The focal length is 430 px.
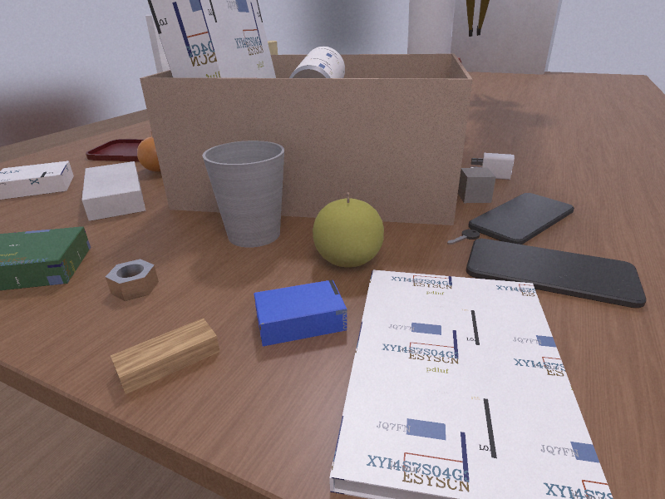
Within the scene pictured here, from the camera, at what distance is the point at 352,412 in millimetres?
276

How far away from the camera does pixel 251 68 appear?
0.61 metres

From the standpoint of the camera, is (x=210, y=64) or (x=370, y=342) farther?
(x=210, y=64)

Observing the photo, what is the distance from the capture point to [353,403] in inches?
11.09

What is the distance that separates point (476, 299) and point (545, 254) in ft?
0.43

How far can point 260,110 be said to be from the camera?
50.5cm

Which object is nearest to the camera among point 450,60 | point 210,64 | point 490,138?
point 210,64

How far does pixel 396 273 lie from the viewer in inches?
16.40

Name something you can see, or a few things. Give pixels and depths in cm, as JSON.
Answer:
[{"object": "phone", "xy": [521, 218], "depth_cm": 52.9}, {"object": "box", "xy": [35, 180], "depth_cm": 64.1}, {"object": "cube", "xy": [476, 185], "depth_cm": 57.9}, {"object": "book", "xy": [460, 397], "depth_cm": 28.4}]

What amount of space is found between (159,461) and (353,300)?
20.1 centimetres

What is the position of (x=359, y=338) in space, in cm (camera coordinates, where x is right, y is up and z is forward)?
(2.1, -6.9, 33.7)

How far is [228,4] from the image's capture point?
0.56 metres

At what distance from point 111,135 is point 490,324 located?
0.91 meters

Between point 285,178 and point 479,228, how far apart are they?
244 millimetres

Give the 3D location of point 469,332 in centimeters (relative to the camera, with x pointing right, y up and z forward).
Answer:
(10.8, -6.5, 34.0)

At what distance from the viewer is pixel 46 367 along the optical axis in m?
0.34

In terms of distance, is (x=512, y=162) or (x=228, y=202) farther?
(x=512, y=162)

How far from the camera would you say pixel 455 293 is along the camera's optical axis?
1.267 feet
